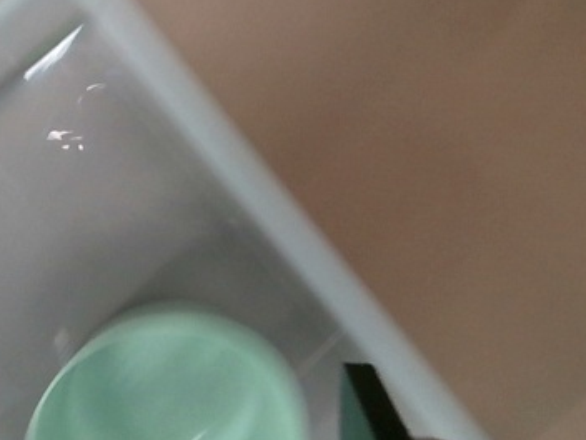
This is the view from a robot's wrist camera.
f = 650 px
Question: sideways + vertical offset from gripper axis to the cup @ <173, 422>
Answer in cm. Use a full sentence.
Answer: To center the cup @ <173, 422> on the tool axis, the gripper moves 0.6 cm to the left and 9.2 cm down.

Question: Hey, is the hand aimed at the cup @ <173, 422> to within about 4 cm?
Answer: No

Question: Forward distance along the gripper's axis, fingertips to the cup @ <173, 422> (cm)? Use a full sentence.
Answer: Only counting the approach direction, the cup @ <173, 422> is forward of the fingertip plane by 14.3 cm.

